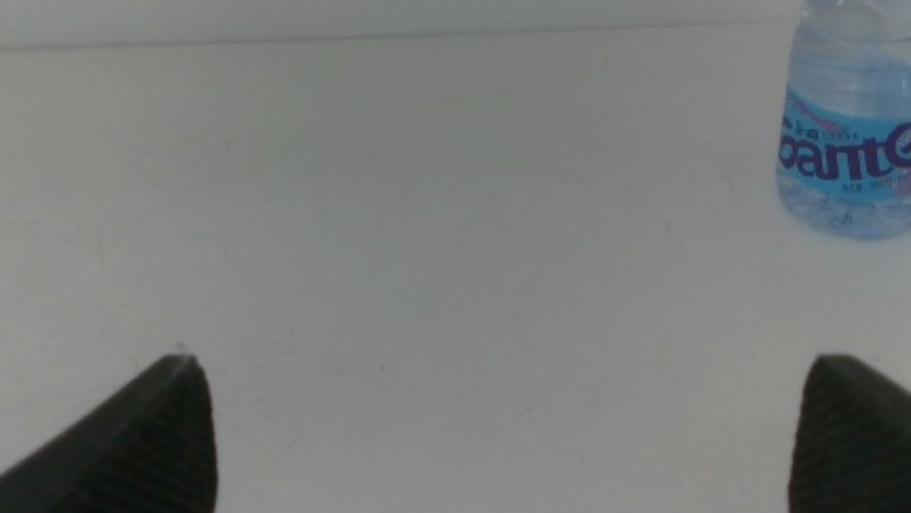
side shift to align with the bottle @ 880,37 (centimeters; count left as positive) = -15.5
fingertip plane to the bottle @ 880,37 (centimeters) = 26.1
